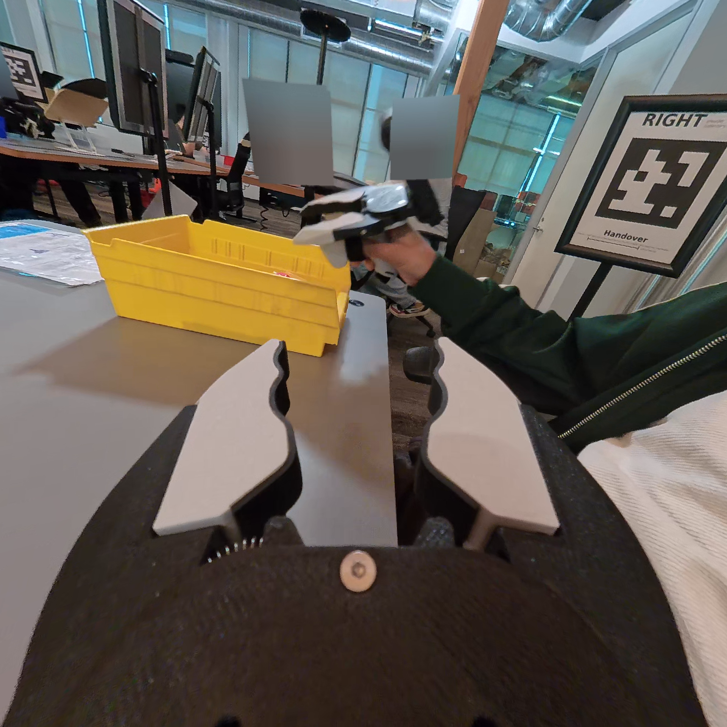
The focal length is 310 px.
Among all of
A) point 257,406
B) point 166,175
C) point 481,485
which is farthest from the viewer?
point 166,175

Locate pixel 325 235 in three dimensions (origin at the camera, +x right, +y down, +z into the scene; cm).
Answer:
(-4.6, -15.1, 36.1)

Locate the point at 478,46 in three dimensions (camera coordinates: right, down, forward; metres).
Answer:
(0.790, -2.178, 2.098)

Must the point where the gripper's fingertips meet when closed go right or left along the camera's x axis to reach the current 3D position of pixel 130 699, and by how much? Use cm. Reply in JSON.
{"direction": "left", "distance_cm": 2.8}

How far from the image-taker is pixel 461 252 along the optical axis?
412.1cm

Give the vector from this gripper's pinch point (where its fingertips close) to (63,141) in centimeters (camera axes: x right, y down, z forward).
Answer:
(-200.9, -147.8, 190.2)

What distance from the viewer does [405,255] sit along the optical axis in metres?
0.394

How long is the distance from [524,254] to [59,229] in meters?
3.922

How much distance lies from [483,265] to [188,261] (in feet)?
14.827

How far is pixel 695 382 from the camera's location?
0.820 feet

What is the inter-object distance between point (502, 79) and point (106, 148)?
501.7 centimetres

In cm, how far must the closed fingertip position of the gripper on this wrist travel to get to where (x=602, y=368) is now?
34.0

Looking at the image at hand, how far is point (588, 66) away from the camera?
3.055 m

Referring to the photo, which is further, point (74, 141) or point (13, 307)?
point (74, 141)

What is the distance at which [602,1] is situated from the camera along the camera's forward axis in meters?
2.733

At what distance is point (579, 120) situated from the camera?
116.34 inches

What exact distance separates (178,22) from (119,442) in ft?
25.893

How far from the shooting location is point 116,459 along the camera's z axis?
0.226 metres

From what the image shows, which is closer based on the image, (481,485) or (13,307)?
(481,485)

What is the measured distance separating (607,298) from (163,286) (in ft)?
10.258

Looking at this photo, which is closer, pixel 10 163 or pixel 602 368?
pixel 602 368

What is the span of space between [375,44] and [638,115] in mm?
6002

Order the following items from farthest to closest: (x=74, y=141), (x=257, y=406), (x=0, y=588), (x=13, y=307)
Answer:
1. (x=74, y=141)
2. (x=13, y=307)
3. (x=0, y=588)
4. (x=257, y=406)

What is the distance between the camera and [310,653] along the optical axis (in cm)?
4.2

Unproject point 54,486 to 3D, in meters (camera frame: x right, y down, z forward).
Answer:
(-0.204, 0.081, 0.201)

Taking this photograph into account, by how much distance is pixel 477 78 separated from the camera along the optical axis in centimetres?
217.6

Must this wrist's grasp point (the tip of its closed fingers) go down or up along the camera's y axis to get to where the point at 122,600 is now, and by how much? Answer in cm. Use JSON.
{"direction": "down", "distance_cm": 4.8}
